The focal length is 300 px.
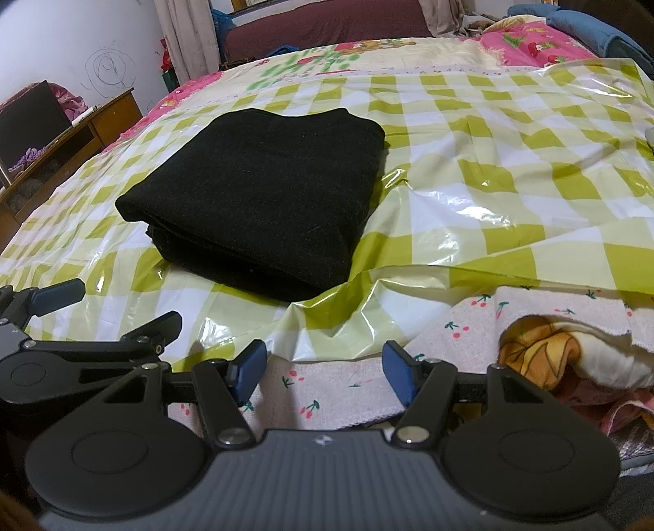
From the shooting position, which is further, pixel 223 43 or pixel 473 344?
pixel 223 43

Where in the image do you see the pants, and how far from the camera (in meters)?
[262,191], 0.231 meters

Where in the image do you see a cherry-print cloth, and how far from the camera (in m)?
(339,392), 0.145 m

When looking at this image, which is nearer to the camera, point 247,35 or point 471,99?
point 471,99

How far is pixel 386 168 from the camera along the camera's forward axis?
295 millimetres

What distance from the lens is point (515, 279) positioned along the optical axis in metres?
0.139

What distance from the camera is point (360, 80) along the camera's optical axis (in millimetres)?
564

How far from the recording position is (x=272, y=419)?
0.136 metres

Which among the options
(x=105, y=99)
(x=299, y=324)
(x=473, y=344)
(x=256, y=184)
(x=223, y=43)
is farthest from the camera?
(x=223, y=43)

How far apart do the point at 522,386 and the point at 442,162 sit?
9.97 inches

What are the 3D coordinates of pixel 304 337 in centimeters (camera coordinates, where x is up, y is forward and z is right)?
(-4.0, 18.3, -1.1)

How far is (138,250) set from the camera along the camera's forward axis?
0.282m

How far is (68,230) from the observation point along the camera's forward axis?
0.449 metres

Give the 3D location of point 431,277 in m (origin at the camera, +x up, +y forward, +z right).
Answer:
(-0.004, 0.177, 0.066)

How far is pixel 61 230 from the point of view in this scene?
0.474 metres

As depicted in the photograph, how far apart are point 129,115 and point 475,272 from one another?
1937mm

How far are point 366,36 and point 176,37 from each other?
5.124 ft

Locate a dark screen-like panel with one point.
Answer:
(32, 118)

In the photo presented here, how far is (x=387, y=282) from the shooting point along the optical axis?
0.625 feet

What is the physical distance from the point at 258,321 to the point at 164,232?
0.391ft
